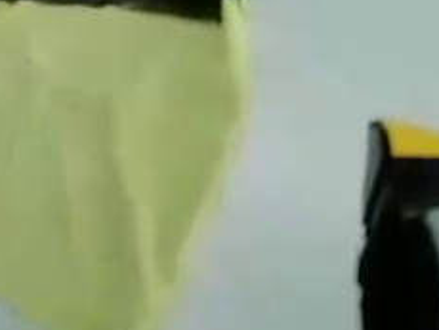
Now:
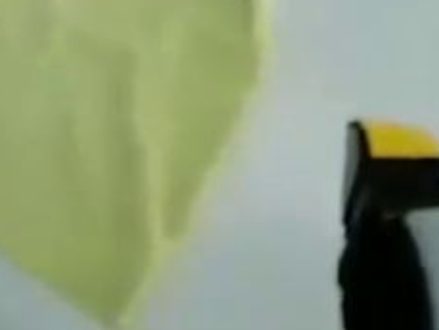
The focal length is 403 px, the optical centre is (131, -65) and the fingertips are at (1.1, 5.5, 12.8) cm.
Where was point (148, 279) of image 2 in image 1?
[143, 327]
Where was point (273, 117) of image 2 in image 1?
[257, 152]
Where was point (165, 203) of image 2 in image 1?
[156, 250]
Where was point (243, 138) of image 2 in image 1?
[228, 179]
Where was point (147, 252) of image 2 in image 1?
[142, 301]
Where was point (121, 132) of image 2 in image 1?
[110, 184]
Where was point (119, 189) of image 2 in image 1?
[111, 240]
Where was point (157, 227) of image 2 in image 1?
[150, 274]
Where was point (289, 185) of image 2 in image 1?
[286, 212]
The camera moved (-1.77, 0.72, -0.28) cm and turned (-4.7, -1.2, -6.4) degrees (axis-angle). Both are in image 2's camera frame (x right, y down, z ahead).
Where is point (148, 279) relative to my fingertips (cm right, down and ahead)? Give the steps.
In image 1: (143, 327)
Lens distortion: too large to triangulate
Estimated depth ≈ 12.7 cm
Right of the camera ≈ 0.7 cm
Down from the camera ≈ 15.0 cm
Offset = (right, down, depth) - fingertips = (0.7, 15.0, 12.7) - (1.1, 5.5, 12.8) = (-0.4, 9.5, -0.1) cm
Is that point where the fingertips would close? no
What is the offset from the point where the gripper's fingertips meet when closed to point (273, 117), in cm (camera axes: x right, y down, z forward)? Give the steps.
In image 1: (257, 152)
Lens distortion: too large to triangulate
Estimated depth ≈ 18.3 cm
Right of the camera ≈ 7.3 cm
Down from the camera ≈ 9.4 cm
Offset = (right, down, depth) - fingertips = (7.3, 9.4, 18.3) - (1.1, 5.5, 12.8) = (6.2, 3.9, 5.5) cm
Is that point where the fingertips would close? no
